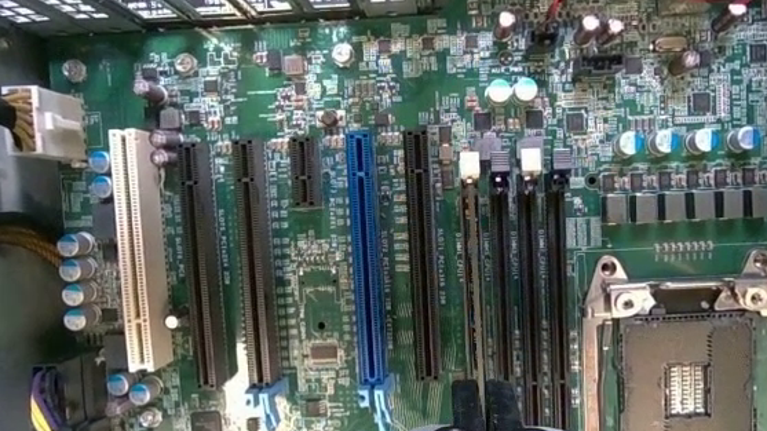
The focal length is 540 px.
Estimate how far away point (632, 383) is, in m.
0.202
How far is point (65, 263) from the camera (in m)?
0.196
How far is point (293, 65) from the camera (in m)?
0.199
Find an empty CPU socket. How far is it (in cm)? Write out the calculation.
Pixel: (685, 384)
Endpoints: (623, 387), (752, 387)
Size in pixels = 752 - 623 = 129 px
True size ≈ 4.9 cm
Distance from the camera = focal length · true size / size in pixels = 540 · 4.9 / 129 = 20.5 cm
